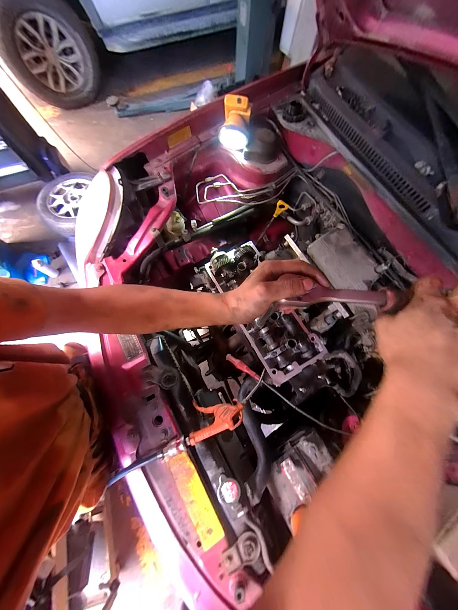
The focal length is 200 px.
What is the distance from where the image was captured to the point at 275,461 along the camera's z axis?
0.459m

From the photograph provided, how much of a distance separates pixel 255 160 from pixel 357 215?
379 millimetres

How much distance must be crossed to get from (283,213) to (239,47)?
219.7 cm

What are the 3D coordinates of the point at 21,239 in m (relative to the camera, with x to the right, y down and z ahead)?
(-1.556, -0.492, 1.487)

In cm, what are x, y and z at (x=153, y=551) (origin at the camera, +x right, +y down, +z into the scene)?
(-36.6, 120.3, 96.4)

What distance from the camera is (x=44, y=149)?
1411 mm

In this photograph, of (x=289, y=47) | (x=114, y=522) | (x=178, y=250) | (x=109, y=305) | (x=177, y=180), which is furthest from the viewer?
(x=289, y=47)

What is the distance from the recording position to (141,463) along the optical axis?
39.5 cm

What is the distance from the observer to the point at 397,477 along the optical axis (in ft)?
0.516

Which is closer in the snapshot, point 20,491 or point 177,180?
point 20,491

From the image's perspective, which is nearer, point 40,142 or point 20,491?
point 20,491

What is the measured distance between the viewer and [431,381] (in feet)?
0.588

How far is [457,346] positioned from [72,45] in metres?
2.786

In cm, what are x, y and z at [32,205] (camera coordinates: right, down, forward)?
(-151.2, -76.7, 152.1)

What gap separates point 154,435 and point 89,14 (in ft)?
8.814

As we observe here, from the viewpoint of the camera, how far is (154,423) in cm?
42.9

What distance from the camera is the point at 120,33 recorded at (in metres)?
1.589

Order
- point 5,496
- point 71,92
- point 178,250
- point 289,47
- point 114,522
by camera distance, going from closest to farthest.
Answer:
point 5,496 < point 178,250 < point 114,522 < point 289,47 < point 71,92

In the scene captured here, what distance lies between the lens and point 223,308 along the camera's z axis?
262mm

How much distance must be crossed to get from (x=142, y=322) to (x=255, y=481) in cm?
41.6

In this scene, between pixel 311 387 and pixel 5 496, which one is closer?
pixel 5 496

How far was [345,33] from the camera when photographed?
0.459 meters

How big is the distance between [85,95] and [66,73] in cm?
15.5
